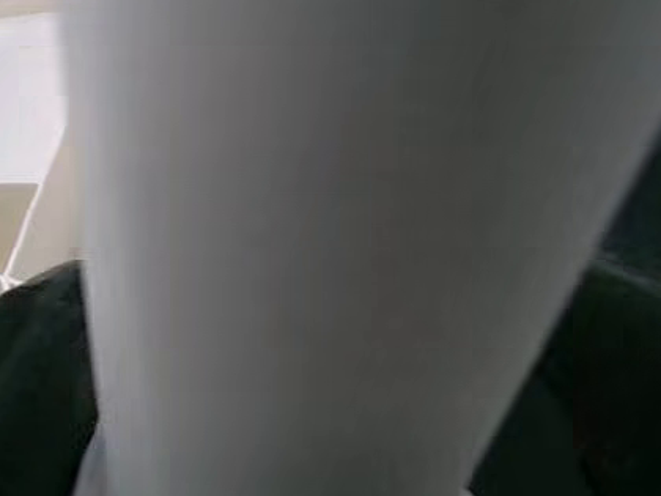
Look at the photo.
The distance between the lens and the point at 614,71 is 0.044 meters.
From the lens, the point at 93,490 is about 0.067 meters away.
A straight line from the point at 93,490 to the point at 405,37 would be 0.056 meters long.
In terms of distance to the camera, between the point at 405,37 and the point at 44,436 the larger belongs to the point at 44,436.
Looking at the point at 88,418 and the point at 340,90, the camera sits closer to the point at 340,90.
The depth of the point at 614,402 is 0.071 meters.
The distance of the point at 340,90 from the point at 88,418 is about 0.046 meters.
